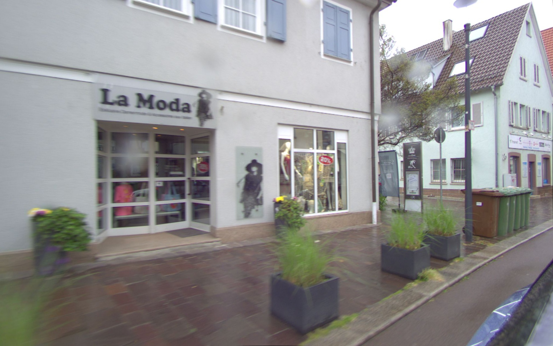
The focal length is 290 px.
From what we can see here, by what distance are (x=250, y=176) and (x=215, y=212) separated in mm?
1032

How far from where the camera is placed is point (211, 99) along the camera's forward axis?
5.69 metres

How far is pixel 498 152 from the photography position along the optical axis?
15.6 m

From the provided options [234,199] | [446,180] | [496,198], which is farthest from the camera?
[446,180]

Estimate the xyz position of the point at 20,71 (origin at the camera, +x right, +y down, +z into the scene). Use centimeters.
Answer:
(-372, -139, 422)

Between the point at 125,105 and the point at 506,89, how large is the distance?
61.8ft

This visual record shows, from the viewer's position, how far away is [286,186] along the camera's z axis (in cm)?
704

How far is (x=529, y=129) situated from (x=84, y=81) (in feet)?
73.1

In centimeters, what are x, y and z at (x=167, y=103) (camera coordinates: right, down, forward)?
(-195, -118, 527)

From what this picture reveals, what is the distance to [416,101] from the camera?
1213 centimetres

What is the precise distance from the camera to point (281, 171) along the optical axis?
7.12 m

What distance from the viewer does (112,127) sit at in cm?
601

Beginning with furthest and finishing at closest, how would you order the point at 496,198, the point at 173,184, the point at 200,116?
the point at 173,184
the point at 496,198
the point at 200,116

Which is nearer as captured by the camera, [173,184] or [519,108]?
[173,184]

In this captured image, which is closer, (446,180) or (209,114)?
(209,114)

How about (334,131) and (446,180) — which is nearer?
(334,131)

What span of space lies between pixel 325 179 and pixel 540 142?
60.8ft

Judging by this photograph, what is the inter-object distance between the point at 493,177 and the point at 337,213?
1339cm

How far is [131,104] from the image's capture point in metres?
5.00

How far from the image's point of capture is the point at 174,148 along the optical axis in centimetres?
1347

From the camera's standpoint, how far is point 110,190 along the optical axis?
636cm

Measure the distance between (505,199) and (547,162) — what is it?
18.7 meters

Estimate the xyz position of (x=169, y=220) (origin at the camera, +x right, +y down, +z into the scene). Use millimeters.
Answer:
(-2916, 1363, 8060)
